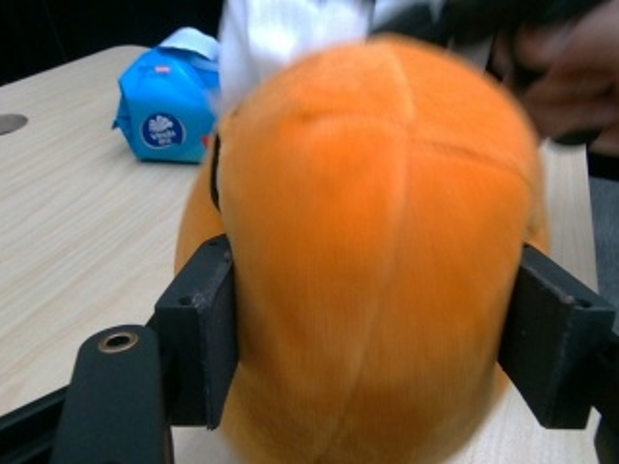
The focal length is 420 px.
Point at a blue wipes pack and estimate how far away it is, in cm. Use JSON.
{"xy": [169, 82], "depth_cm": 31.5}
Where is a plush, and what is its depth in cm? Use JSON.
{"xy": [378, 178], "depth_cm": 6.9}
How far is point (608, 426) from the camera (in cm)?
6.7
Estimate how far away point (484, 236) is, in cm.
7.3
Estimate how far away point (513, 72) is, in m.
0.162
